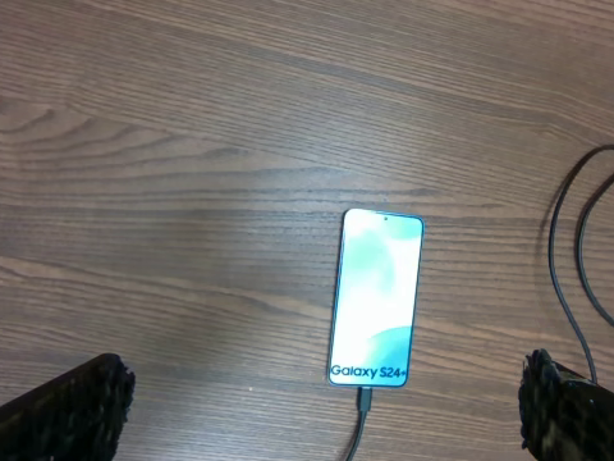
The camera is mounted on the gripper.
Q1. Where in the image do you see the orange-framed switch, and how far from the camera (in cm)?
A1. Orange-framed switch not found.

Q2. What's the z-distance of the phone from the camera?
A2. About 37.3 centimetres.

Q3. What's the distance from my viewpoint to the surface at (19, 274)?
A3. About 34.2 centimetres.

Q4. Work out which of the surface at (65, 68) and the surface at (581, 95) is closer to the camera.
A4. The surface at (65, 68).

